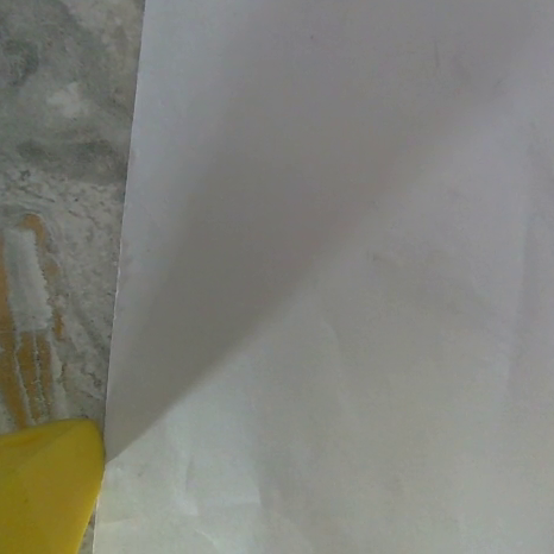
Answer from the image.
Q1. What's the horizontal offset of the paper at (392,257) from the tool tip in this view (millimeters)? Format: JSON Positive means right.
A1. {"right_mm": 13}

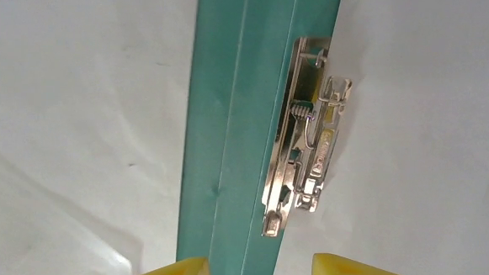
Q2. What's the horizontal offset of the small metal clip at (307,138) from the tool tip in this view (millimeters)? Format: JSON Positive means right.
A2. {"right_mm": 23}

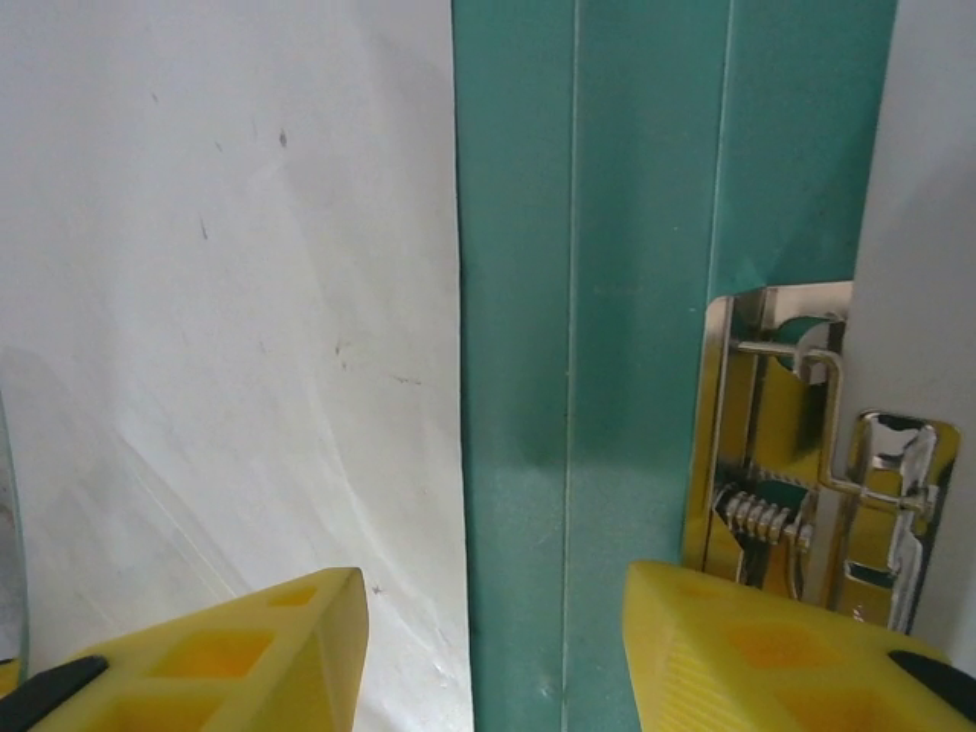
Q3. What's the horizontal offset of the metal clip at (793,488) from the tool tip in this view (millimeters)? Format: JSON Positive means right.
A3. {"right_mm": 40}

